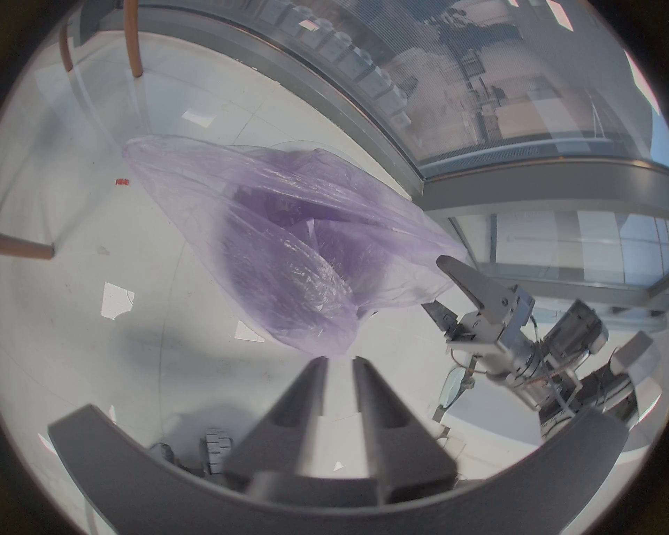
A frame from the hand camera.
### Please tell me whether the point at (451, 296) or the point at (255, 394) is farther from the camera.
The point at (451, 296).

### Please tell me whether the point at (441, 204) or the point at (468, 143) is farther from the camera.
The point at (441, 204).

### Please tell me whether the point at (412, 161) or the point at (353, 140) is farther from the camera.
The point at (412, 161).

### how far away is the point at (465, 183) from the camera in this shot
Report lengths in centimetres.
52.3 centimeters.

